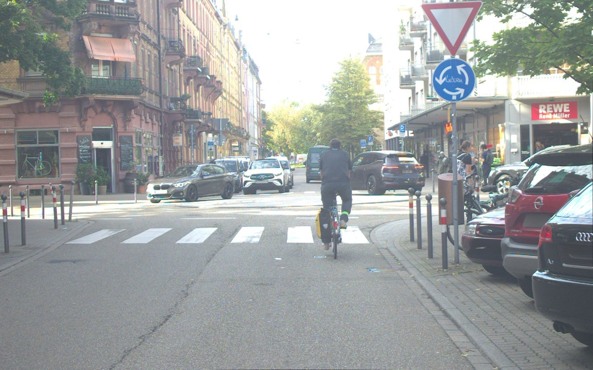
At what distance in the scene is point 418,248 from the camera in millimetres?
17271

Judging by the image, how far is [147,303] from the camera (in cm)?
1145

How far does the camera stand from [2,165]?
1903 inches

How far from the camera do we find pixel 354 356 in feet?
26.9

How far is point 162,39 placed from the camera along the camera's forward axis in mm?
57966

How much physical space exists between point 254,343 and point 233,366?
0.93m

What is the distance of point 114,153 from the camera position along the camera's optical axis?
58.3m

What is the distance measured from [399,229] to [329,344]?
1326cm

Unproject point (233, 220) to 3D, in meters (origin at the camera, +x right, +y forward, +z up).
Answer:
(-1.45, 25.09, -0.94)

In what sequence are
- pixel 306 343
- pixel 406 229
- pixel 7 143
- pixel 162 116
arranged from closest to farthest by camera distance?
1. pixel 306 343
2. pixel 406 229
3. pixel 7 143
4. pixel 162 116

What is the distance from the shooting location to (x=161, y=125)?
189ft

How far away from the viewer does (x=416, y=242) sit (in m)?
18.5

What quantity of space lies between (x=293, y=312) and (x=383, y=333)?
61.8 inches

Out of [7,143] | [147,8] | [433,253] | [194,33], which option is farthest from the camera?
[194,33]

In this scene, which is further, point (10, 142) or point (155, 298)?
point (10, 142)

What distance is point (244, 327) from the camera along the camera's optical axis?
385 inches

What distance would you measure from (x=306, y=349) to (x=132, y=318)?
243 centimetres

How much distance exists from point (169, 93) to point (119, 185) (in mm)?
11010

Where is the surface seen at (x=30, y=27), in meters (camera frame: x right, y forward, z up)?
(-11.98, 47.98, 6.91)

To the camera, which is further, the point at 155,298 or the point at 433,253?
the point at 433,253

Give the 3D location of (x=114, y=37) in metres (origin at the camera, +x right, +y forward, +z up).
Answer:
(-8.30, 48.84, 6.62)

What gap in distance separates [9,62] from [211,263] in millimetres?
35242

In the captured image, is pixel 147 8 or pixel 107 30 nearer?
pixel 107 30
